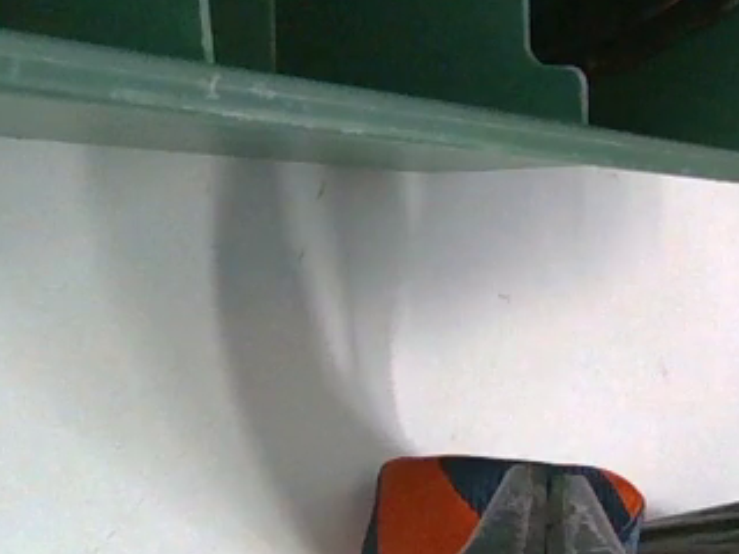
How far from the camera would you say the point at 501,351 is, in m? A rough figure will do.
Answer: Approx. 0.24 meters
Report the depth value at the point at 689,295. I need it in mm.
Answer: Approx. 295 millimeters
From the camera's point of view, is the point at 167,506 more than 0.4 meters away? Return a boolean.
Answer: False
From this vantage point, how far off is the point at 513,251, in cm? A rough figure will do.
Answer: Approx. 25 centimeters
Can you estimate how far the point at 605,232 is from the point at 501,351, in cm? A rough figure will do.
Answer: Approx. 5 centimeters
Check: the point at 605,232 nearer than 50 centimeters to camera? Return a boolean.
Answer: True
